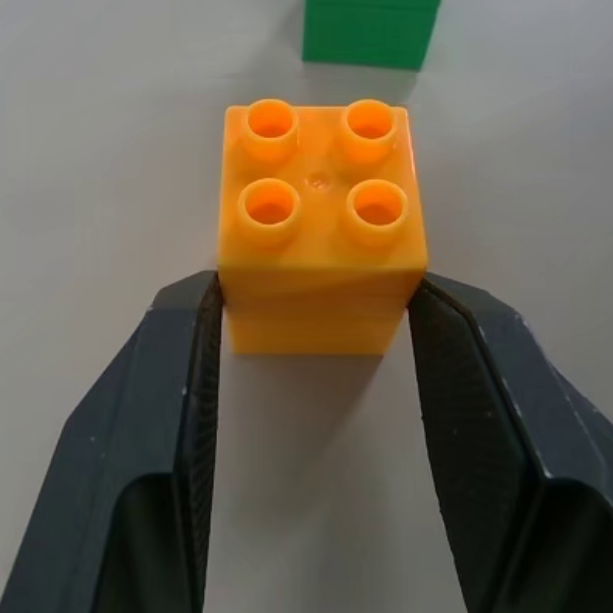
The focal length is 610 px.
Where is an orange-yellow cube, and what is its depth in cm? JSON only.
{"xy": [324, 220], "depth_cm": 9.4}
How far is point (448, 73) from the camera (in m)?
0.158
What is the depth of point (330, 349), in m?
0.112
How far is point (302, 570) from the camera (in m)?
0.099
